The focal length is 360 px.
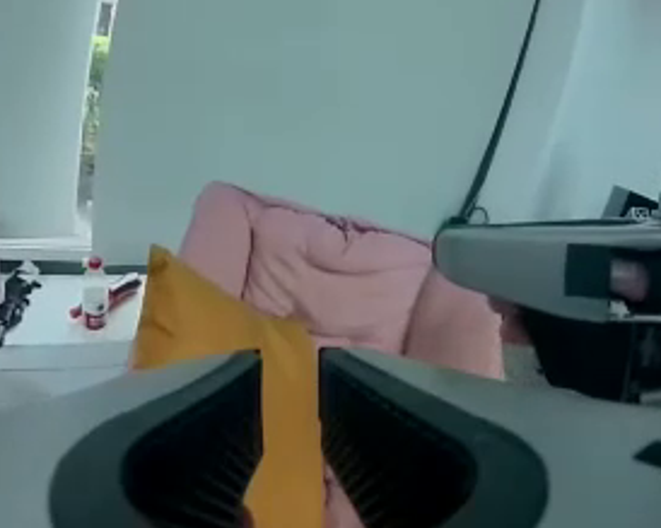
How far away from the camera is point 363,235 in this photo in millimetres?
778

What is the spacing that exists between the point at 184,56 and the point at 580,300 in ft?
3.050

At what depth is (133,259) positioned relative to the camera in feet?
3.220

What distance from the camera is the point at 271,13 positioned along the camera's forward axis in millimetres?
804

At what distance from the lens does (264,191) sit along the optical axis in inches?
44.07

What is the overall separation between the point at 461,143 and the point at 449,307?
1191 millimetres

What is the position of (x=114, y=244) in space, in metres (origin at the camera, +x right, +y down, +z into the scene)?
(-0.604, -0.034, 0.923)

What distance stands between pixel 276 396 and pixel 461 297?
0.424m

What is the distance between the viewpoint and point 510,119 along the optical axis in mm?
1749

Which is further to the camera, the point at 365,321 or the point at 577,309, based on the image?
the point at 365,321

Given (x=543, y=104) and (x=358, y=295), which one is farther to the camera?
(x=543, y=104)

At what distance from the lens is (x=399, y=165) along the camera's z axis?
4.773 ft

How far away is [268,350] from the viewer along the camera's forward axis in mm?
562

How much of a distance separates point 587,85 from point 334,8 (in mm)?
1550

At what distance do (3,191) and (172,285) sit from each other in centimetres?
75.4

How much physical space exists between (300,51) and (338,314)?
73.3 centimetres

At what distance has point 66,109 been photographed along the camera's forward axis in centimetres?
72.7

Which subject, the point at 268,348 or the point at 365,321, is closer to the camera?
the point at 268,348

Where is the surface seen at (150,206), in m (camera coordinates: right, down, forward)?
(-0.497, -0.147, 0.923)

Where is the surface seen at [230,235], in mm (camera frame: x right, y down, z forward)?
(-196, -54, 698)

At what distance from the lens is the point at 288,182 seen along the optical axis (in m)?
1.156

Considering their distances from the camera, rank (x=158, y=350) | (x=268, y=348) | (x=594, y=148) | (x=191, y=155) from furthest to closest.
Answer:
(x=594, y=148) > (x=191, y=155) > (x=268, y=348) > (x=158, y=350)

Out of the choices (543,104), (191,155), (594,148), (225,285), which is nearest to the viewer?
(225,285)
